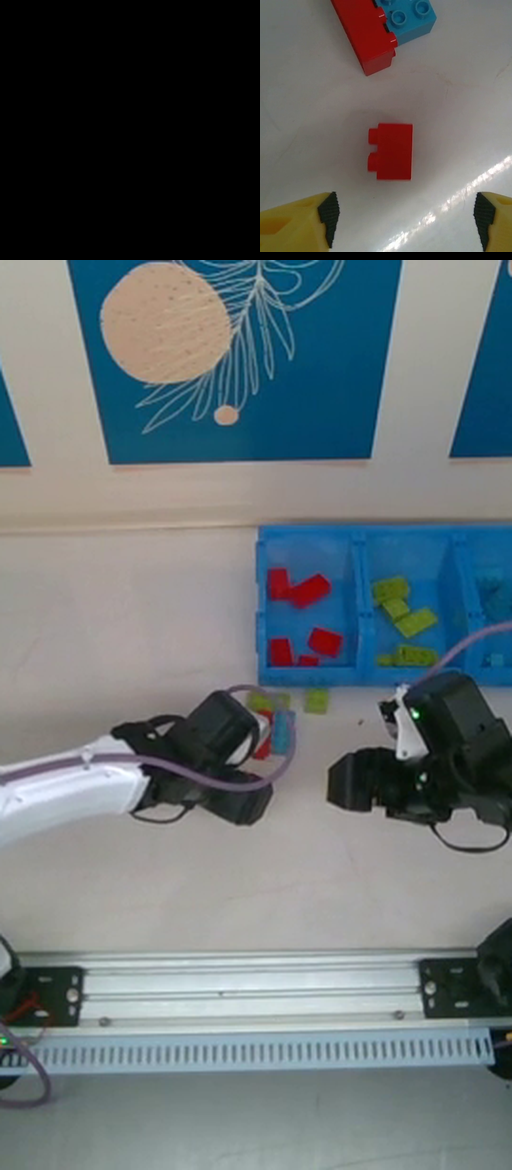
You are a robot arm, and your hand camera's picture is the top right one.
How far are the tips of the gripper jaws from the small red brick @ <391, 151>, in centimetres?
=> 3 centimetres
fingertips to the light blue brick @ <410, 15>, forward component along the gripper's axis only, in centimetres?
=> 7 centimetres
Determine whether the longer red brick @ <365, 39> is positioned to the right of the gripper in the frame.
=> no
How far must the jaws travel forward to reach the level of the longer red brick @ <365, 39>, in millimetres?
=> 53 millimetres
